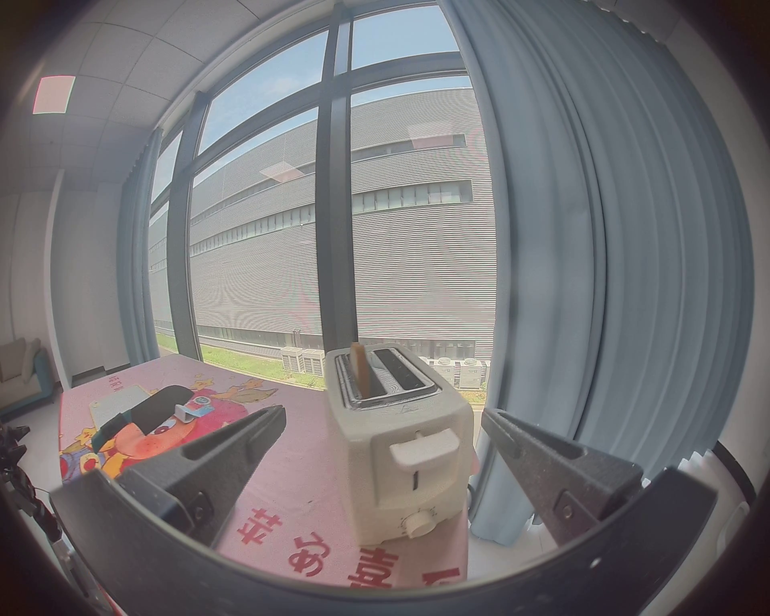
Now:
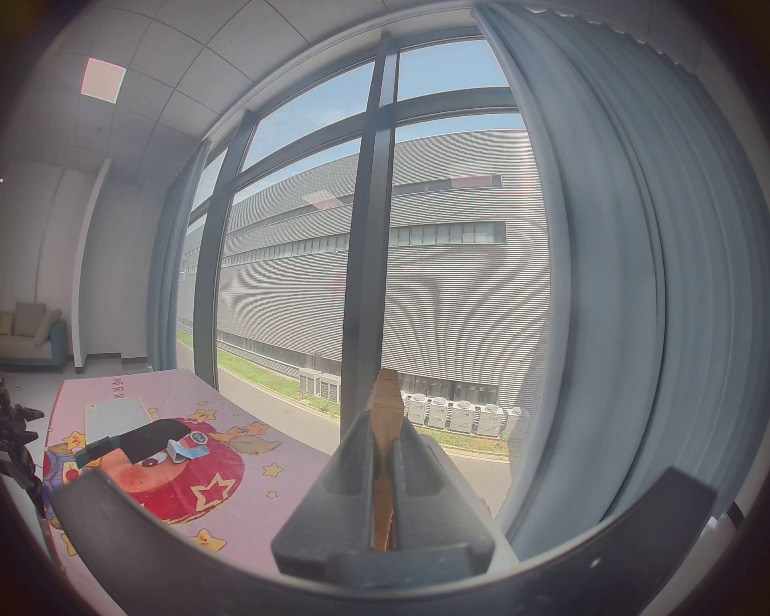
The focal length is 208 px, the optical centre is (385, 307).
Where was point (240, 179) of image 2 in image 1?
[197, 162]
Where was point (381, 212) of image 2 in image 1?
[342, 180]
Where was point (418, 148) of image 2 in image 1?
[376, 111]
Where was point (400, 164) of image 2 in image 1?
[359, 128]
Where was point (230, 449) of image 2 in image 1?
[232, 402]
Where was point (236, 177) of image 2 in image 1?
[193, 161]
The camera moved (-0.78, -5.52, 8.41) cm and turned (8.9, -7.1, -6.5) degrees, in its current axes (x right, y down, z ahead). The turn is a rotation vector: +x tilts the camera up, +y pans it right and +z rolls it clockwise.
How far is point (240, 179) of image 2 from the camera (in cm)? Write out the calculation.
In image 1: (197, 162)
Lens distortion: too large to triangulate
Depth by eye ≈ 126.3 cm
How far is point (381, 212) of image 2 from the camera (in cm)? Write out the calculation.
In image 1: (342, 180)
Lens distortion: too large to triangulate
Depth by eye ≈ 69.7 cm
